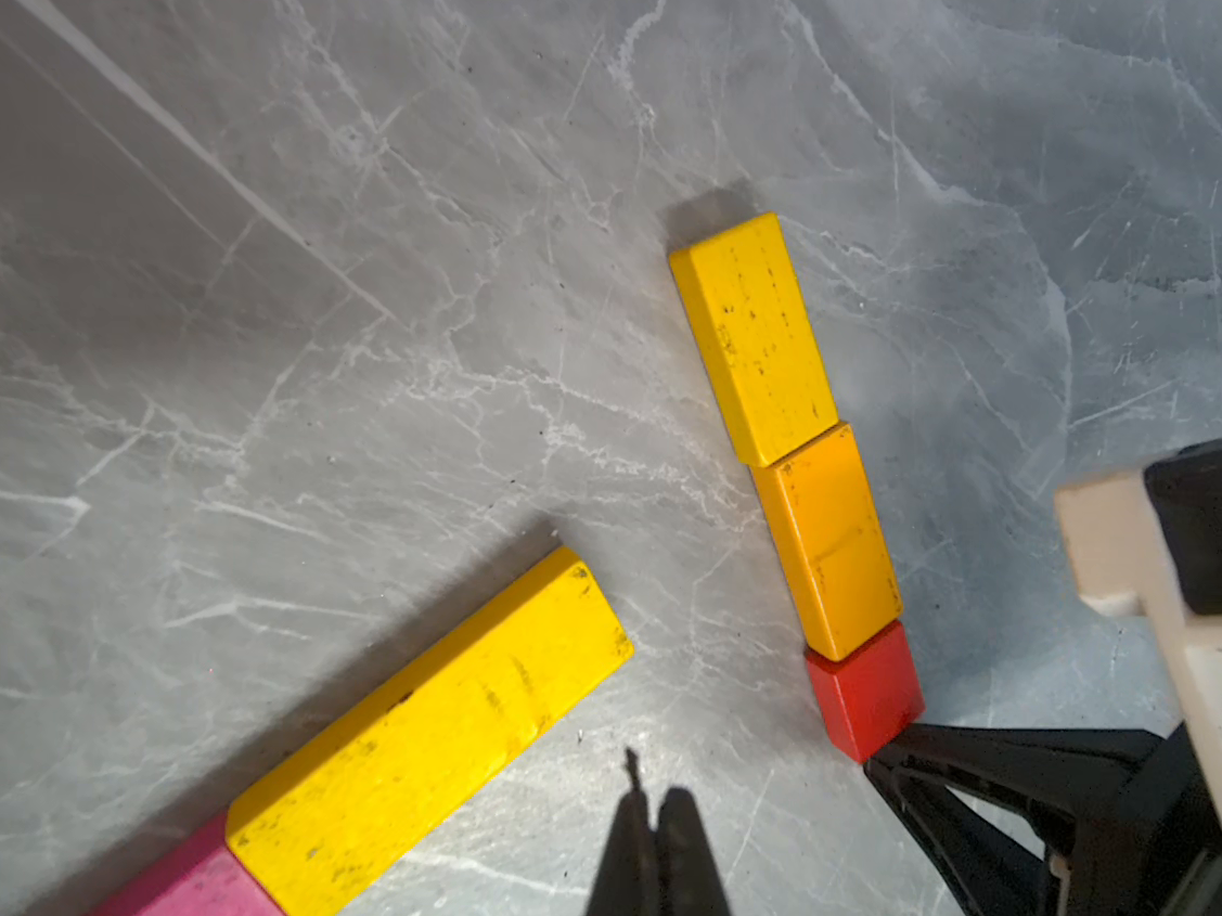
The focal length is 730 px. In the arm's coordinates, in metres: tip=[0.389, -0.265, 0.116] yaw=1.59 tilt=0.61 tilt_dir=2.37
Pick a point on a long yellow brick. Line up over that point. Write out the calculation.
Long yellow brick: at (433, 746)
Where the gripper would land: (501, 631)
Offset right in the image ≈ -0.015 m
Offset up in the image ≈ -0.023 m
Image right, in the arm's axes = (cos(yaw), sin(yaw)) = (cos(1.59), sin(1.59)) = (-0.019, 1.000)
Image up, in the arm's axes = (-sin(yaw), cos(yaw)) = (-1.000, -0.019)
Move = offset right × image right + offset up × image up = -0.015 × (-0.019, 1.000) + (-0.023) × (-1.000, -0.019) = (0.023, -0.015) m
Target = tip + move = (0.389, -0.265) + (0.023, -0.015) = (0.412, -0.280) m
Distance to move = √(0.023² + (-0.015)²) = 0.027 m
Lined up before the move (within 0.02 m)? 0.027 ≥ 0.02, so no
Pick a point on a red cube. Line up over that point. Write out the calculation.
Red cube: at (866, 700)
Where the gripper would land: (501, 631)
Offset right in the image ≈ 0.112 m
Offset up in the image ≈ -0.038 m
Image right, in the arm's axes = (cos(yaw), sin(yaw)) = (cos(1.59), sin(1.59)) = (-0.019, 1.000)
Image up, in the arm's axes = (-sin(yaw), cos(yaw)) = (-1.000, -0.019)
Move = offset right × image right + offset up × image up = 0.112 × (-0.019, 1.000) + (-0.038) × (-1.000, -0.019) = (0.036, 0.113) m
Target = tip + move = (0.389, -0.265) + (0.036, 0.113) = (0.425, -0.152) m
Distance to move = √(0.036² + 0.113²) = 0.119 m
Lined up before the move (within 0.02 m)? 0.119 ≥ 0.02, so no
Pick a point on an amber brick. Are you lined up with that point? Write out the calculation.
Amber brick: at (837, 543)
Where the gripper would land: (501, 631)
Offset right in the image ≈ 0.097 m
Offset up in the image ≈ 0.010 m
Image right, in the arm's axes = (cos(yaw), sin(yaw)) = (cos(1.59), sin(1.59)) = (-0.019, 1.000)
Image up, in the arm's axes = (-sin(yaw), cos(yaw)) = (-1.000, -0.019)
Move = offset right × image right + offset up × image up = 0.097 × (-0.019, 1.000) + 0.010 × (-1.000, -0.019) = (-0.012, 0.097) m
Target = tip + move = (0.389, -0.265) + (-0.012, 0.097) = (0.377, -0.168) m
Distance to move = √((-0.012)² + 0.097²) = 0.098 m
Lined up (within 0.02 m)? 0.098 ≥ 0.02, so no
